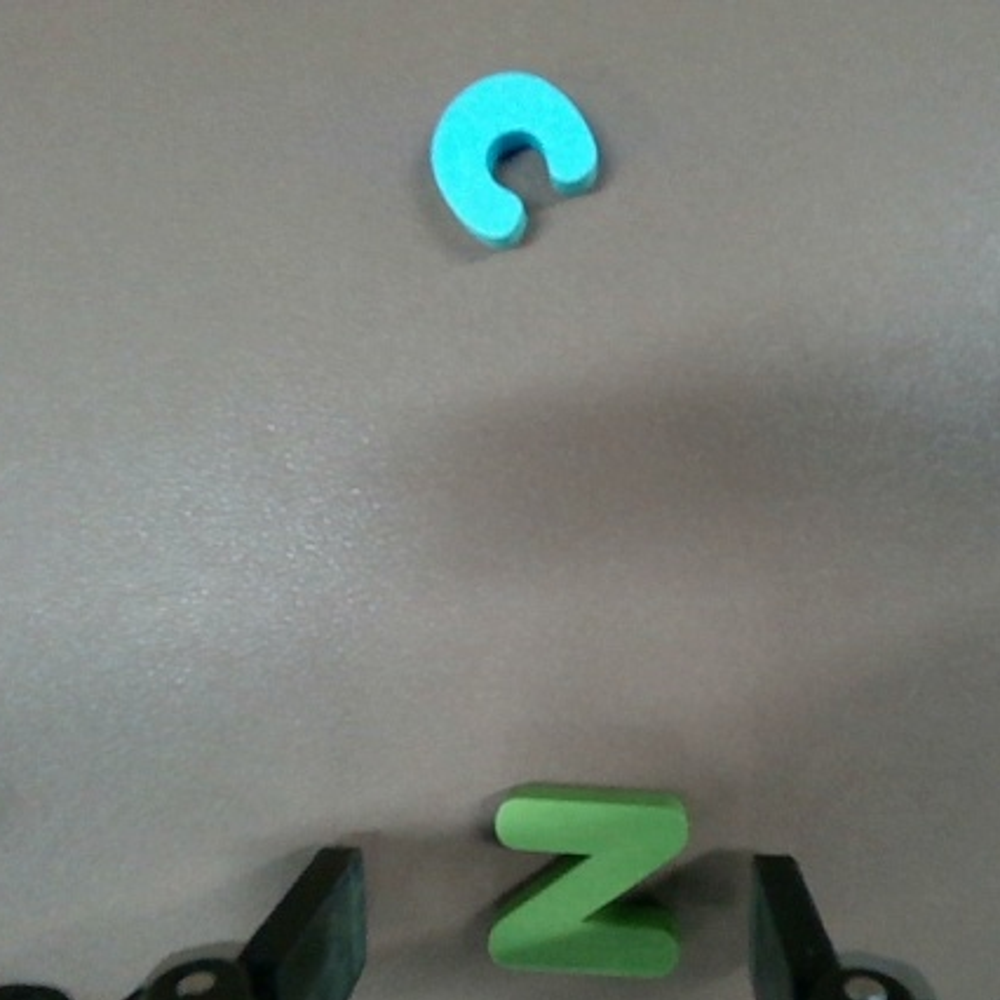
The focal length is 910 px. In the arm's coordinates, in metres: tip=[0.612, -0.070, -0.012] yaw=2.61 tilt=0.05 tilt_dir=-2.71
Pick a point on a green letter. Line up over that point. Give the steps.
Green letter: pixel (566, 926)
Going straight down, the gripper lands at: (555, 917)
Error right in the picture ≈ 0.002 m
Error up in the picture ≈ 0.005 m
Picture right, in the arm's axes = (cos(yaw), sin(yaw)) = (cos(2.61), sin(2.61)) = (-0.862, 0.507)
Picture up, in the arm's axes = (-sin(yaw), cos(yaw)) = (-0.507, -0.862)
Move = error right * picture right + error up * picture up = 0.002 * (-0.862, 0.507) + 0.005 * (-0.507, -0.862) = (-0.004, -0.003) m
Target = tip + move = (0.612, -0.070) + (-0.004, -0.003) = (0.608, -0.073) m
Distance to move = sqrt((-0.004)^2 + (-0.003)^2) = 0.005 m
Lined up before moving (within 0.02 m)? 0.005 < 0.02, so yes
